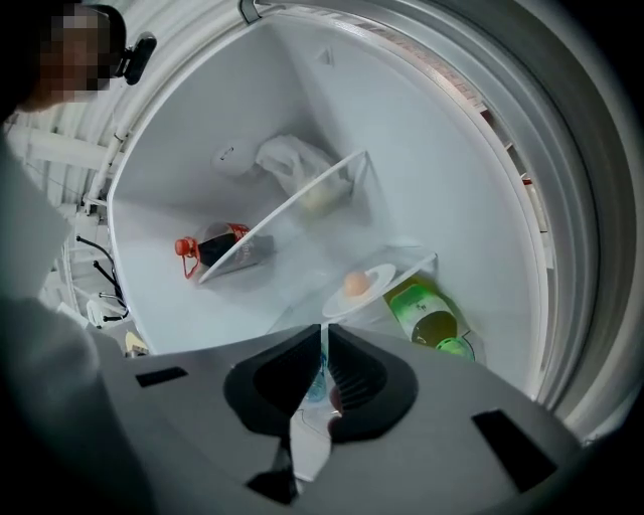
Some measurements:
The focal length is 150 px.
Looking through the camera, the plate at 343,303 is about 25 centimeters away.
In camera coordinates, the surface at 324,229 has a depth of 51 centimeters.
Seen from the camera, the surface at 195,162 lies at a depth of 23 centimeters.
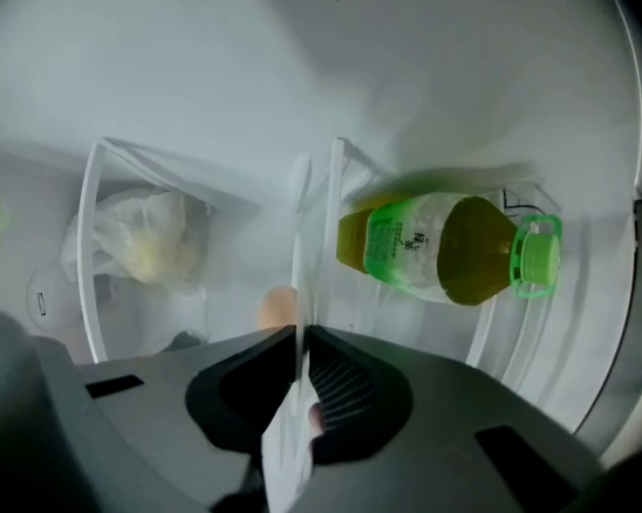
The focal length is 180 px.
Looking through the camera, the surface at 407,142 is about 10 centimeters away.
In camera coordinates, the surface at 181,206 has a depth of 22 centimeters.
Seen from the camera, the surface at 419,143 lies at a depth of 10 centimeters.
